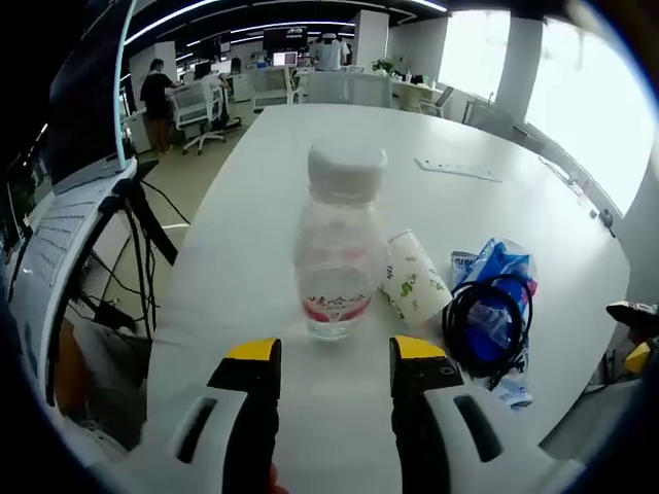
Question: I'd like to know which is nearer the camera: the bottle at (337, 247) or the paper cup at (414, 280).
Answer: The bottle.

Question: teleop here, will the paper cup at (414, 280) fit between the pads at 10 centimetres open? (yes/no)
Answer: yes

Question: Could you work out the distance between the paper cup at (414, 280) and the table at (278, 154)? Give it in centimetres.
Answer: It's about 40.3 centimetres.

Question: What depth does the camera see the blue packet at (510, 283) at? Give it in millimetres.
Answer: Roughly 214 millimetres from the viewpoint.

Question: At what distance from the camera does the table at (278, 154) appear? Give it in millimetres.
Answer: Maybe 444 millimetres.

